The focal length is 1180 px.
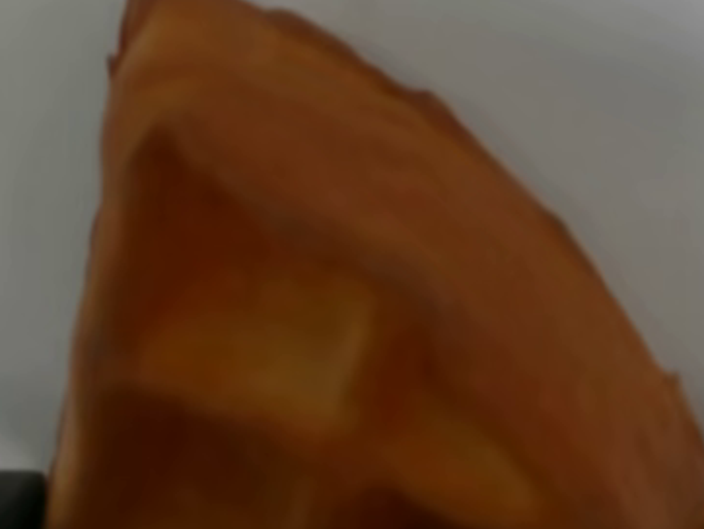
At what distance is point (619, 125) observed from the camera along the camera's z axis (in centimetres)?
11.5

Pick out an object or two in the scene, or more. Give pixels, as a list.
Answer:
- waffle (372, 382)

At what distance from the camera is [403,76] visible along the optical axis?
0.12 metres

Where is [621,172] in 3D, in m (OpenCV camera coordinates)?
(0.026, -0.009, 0.116)

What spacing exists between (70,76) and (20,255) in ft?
0.07

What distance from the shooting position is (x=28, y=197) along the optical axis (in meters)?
0.13

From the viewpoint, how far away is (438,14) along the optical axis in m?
0.12

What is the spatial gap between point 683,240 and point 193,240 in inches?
1.90

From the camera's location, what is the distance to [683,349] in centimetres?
11.8

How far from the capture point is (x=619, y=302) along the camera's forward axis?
11.8cm

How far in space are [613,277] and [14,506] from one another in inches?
2.41

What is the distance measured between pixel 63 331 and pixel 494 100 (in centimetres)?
5.4

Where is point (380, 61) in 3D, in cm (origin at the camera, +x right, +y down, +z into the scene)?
(0.3, -2.0, 11.9)

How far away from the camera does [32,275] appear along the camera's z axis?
0.433 feet

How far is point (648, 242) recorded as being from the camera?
0.12m
